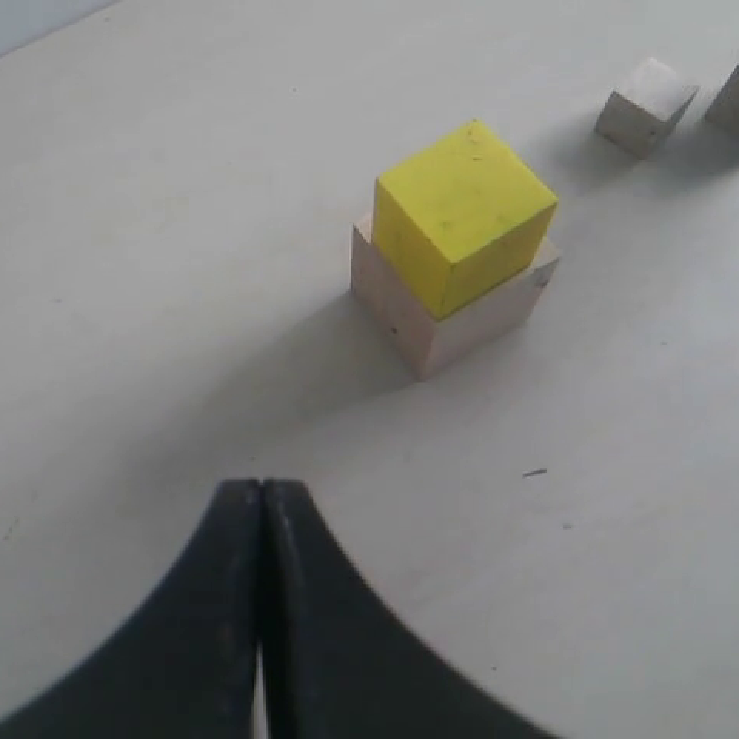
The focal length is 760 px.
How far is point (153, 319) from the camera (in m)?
0.495
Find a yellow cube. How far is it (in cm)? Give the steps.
Pixel: (464, 214)
Edges: (389, 261), (531, 172)
Apparent span = √((531 − 389)² + (261 − 172)²) = 168 px
Physical span ≈ 8.1 cm
Depth = focal length × physical span / apparent span = 760 × 8.1 / 168 = 36.6 cm
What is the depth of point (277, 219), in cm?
51.8
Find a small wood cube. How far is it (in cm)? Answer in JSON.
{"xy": [428, 342], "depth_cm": 41.5}
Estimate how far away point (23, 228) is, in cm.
53.2
